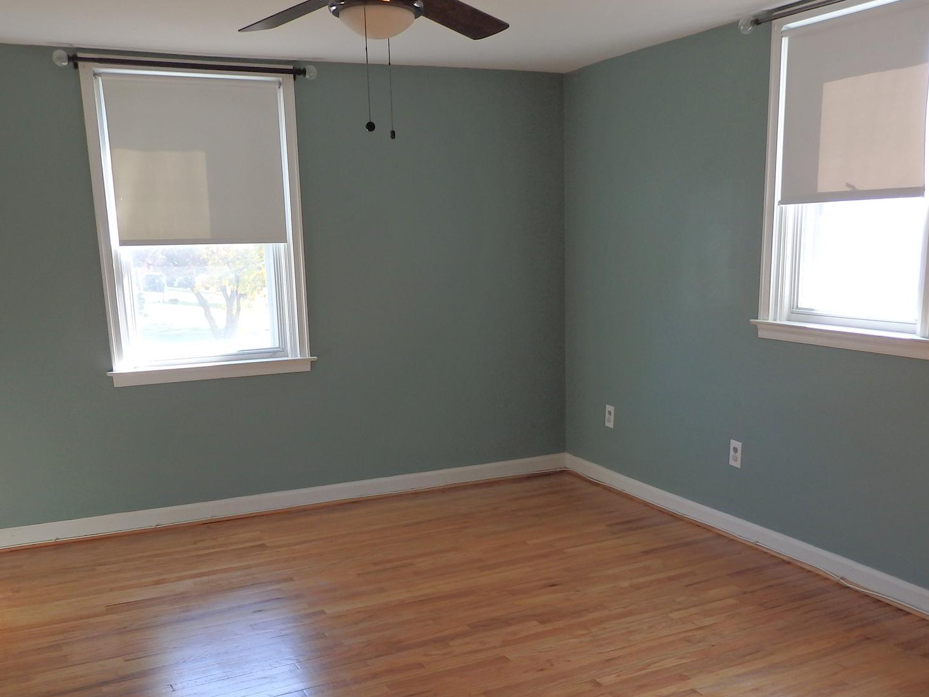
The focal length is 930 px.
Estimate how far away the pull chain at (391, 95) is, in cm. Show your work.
Endpoints: (387, 39), (393, 139)
Actual span ≈ 28.9 cm
Span in pixels = sqrt((393 - 387)^2 + (139 - 39)^2) = 100 px
Depth = focal length * actual span / span in pixels = 930 * 28.9 / 100 = 268.8 cm
